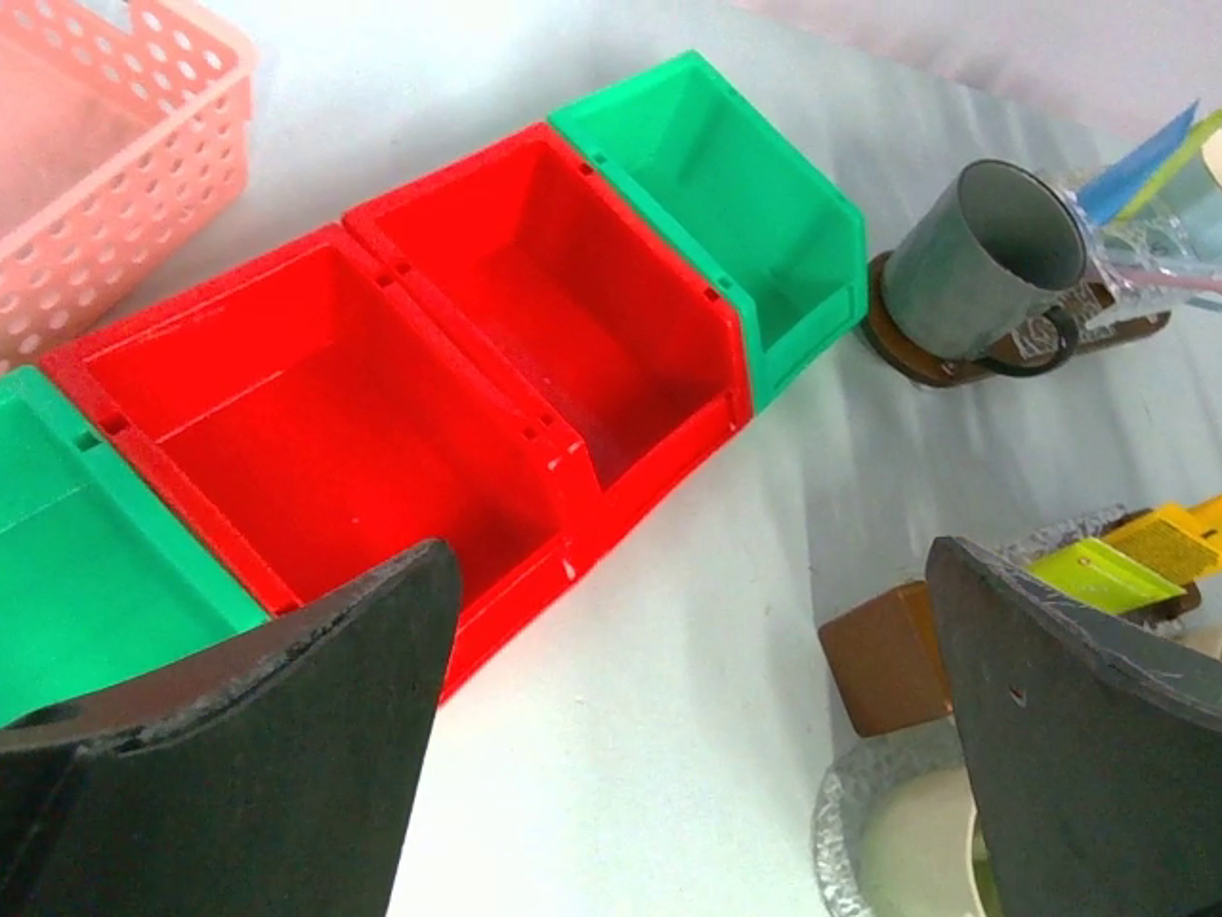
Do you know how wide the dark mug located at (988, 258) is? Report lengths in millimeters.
111 millimeters
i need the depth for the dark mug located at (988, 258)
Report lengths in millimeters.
436 millimeters
